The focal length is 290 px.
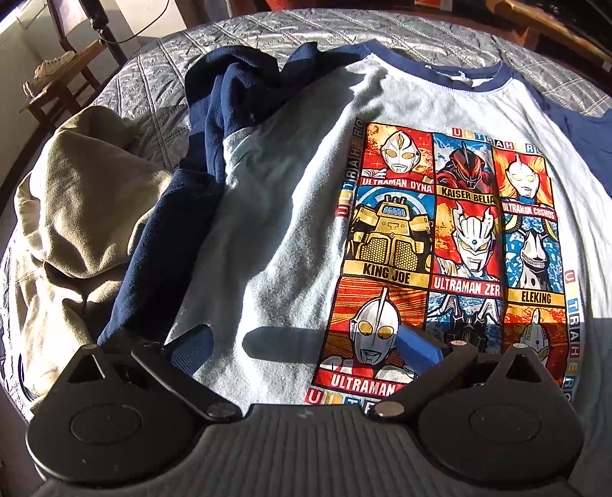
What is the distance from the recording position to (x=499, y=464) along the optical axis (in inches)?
1.33

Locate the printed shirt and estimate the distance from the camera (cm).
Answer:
[290,213], 18.0 cm

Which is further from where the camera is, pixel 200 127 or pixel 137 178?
pixel 200 127

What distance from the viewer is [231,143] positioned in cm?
18.4

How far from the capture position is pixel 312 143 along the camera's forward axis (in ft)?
0.672

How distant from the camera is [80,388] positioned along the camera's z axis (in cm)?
5.4

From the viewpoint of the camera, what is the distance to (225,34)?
0.329 m

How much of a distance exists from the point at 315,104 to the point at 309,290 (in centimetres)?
16.2

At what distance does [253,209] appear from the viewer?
7.14 inches

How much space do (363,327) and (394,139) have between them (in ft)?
0.467

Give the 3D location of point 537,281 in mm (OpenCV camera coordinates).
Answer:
(155, 14, 141)

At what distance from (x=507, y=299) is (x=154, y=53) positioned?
594 mm

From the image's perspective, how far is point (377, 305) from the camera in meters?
0.154

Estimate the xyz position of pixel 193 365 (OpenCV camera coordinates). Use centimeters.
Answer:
(-4.6, 4.4, 10.7)

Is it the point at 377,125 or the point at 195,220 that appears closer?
the point at 195,220

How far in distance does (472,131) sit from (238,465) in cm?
26.0

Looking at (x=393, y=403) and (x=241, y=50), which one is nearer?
(x=393, y=403)

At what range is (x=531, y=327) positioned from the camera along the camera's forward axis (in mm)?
132
